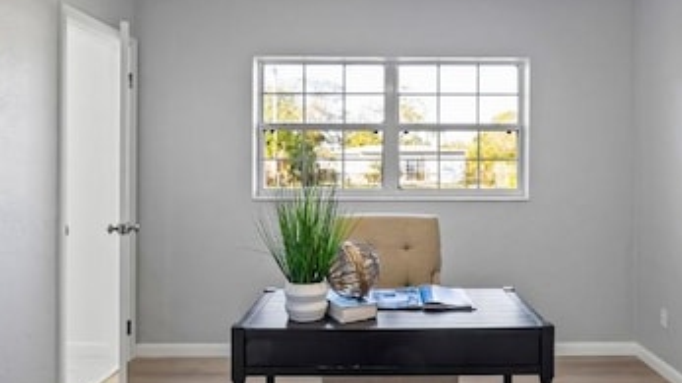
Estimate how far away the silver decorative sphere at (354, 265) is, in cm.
235.9
